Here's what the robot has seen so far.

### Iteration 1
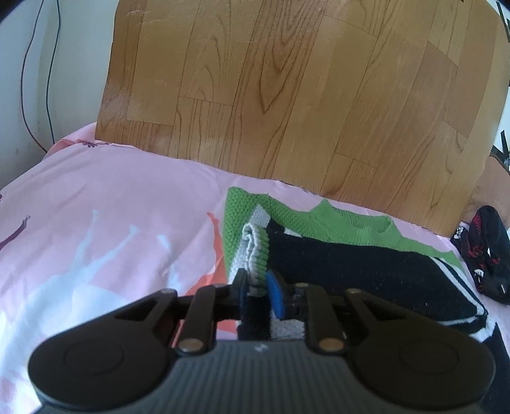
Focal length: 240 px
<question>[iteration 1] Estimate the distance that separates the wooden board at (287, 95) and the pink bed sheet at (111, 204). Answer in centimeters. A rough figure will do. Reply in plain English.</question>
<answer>27 centimeters or so.</answer>
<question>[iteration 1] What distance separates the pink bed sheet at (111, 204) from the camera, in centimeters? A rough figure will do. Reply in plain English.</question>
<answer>Approximately 21 centimeters.</answer>

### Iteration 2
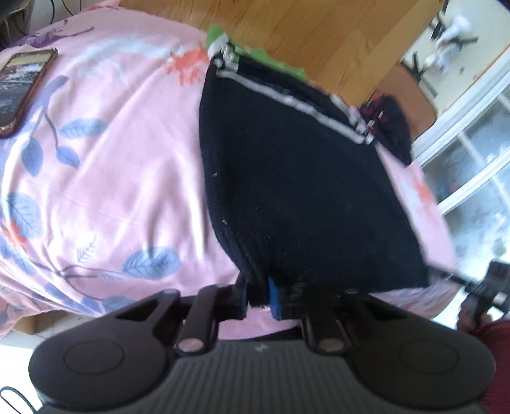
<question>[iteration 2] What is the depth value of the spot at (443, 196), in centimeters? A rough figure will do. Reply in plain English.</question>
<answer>69 centimeters.</answer>

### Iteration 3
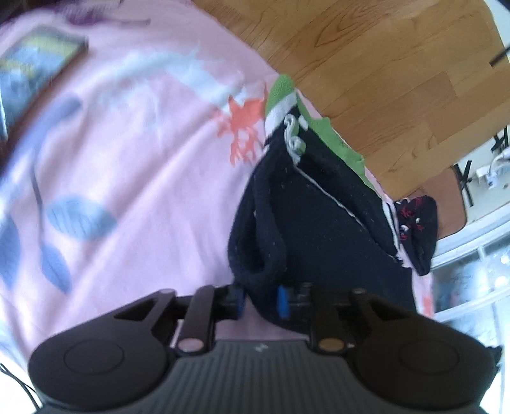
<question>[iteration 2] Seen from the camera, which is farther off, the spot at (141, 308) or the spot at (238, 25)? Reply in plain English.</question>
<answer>The spot at (238, 25) is the farther one.</answer>
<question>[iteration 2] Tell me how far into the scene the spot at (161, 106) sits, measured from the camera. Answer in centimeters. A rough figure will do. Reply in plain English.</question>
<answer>Maybe 20 centimeters.</answer>
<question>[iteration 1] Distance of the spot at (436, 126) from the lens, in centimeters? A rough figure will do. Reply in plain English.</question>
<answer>That's 31 centimeters.</answer>
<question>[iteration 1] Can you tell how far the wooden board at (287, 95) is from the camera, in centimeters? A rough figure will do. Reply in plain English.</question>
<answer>It's 31 centimeters away.</answer>
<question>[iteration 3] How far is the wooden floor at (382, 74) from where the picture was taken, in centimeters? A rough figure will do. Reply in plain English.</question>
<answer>I'd say 40 centimeters.</answer>
